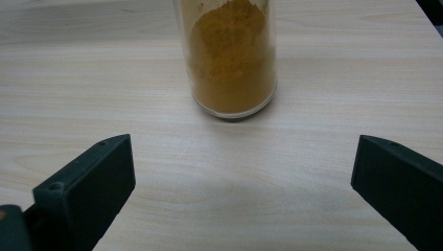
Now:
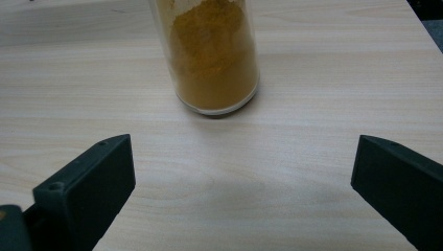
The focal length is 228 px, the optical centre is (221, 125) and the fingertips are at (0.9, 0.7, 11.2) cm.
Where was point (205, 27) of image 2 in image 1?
[227, 30]
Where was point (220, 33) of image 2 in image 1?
[242, 37]
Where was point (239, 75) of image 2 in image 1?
[259, 80]
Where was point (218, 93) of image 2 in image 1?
[237, 97]
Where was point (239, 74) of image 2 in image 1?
[259, 79]
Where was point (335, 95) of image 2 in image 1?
[353, 101]
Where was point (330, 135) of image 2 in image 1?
[349, 141]
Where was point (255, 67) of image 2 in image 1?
[274, 72]
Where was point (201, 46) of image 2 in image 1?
[222, 49]
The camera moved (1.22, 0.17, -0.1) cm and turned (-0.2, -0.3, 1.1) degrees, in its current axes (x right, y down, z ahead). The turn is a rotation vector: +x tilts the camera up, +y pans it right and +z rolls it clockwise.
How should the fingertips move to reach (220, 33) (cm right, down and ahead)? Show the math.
In image 1: (242, 37)
Lens distortion: small
Without the rotation = (242, 37) rotated by (0.2, 0.3, -1.1) degrees = (242, 36)
Shift in x = 242 − 220 = 22 px
Pixels from centre = 242 − 221 = 21 px
Depth = (focal length × move right − pixels from centre × move ahead) / shift = (228 × 1.22 − 21 × (-0.1)) / 22 = (278.16 − (-2.1)) / 22 = 280.26 / 22 = 12.7 cm
Right of the camera = (x − centre x) × depth / focal length = (220 − 221) × 12.7 / 228 = -0.1 cm
Down from the camera = (y − centre y) × depth / focal length = (33 − 125) × 12.7 / 228 = -5.1 cm
Offset = (right, down, depth) − fingertips = (-0.1, -5.1, 12.7) − (0.9, 0.7, 11.2) = (-1.0, -5.8, 1.5) cm
Between the fingers? no
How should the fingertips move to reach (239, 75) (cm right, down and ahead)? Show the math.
In image 1: (259, 80)
Lens distortion: small
Without the rotation = (259, 80) rotated by (0.2, 0.3, -1.1) degrees = (259, 78)
Shift in x = 259 − 239 = 20 px
Pixels from centre = 259 − 221 = 38 px
Depth = (focal length × move right − pixels from centre × move ahead) / shift = (228 × 1.22 − 38 × (-0.1)) / 20 = (278.16 − (-3.8)) / 20 = 281.96 / 20 = 14.1 cm
Right of the camera = (x − centre x) × depth / focal length = (239 − 221) × 14.1 / 228 = 1.1 cm
Down from the camera = (y − centre y) × depth / focal length = (75 − 125) × 14.1 / 228 = -3.1 cm
Offset = (right, down, depth) − fingertips = (1.1, -3.1, 14.1) − (0.9, 0.7, 11.2) = (0.2, -3.8, 2.9) cm
Between the fingers? no
